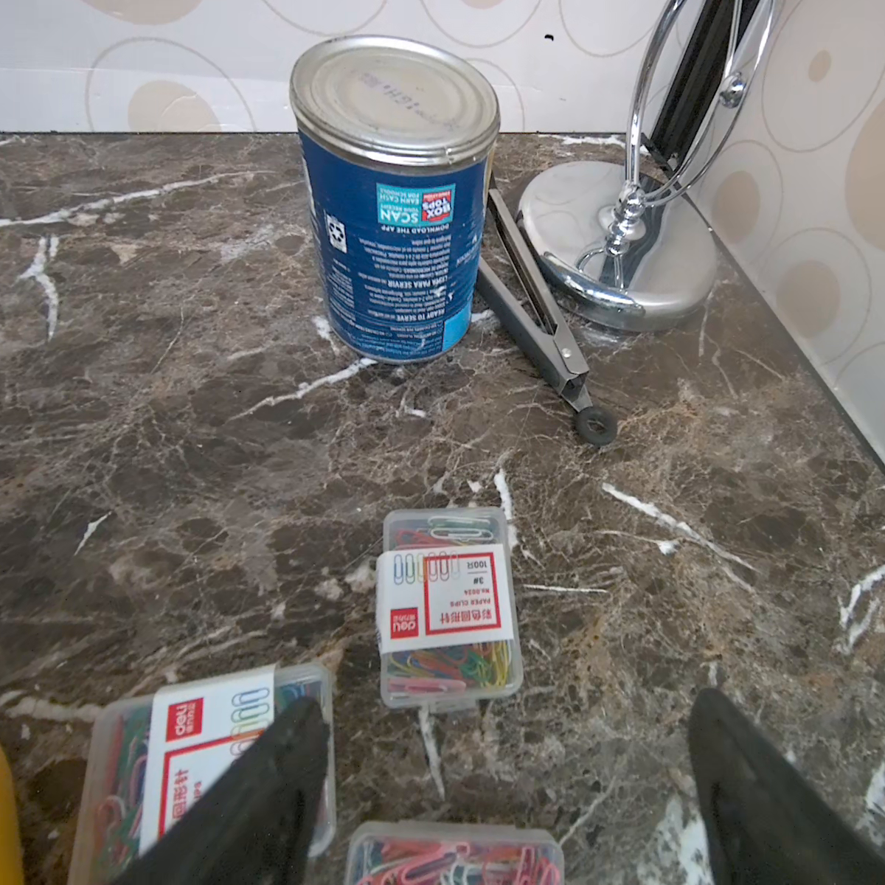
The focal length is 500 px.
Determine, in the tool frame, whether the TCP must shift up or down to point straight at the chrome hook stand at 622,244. up
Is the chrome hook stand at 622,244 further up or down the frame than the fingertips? up
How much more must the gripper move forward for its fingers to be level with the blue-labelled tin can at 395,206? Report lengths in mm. 152 mm
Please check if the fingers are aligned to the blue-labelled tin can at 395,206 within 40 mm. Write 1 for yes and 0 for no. 0
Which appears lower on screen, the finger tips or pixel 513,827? pixel 513,827
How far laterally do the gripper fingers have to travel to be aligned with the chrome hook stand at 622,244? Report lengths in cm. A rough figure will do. 7 cm to the right
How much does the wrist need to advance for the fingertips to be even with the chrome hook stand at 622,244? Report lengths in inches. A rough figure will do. 11 in
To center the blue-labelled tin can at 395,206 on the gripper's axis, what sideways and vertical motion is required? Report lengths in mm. 47 mm to the left, 77 mm up
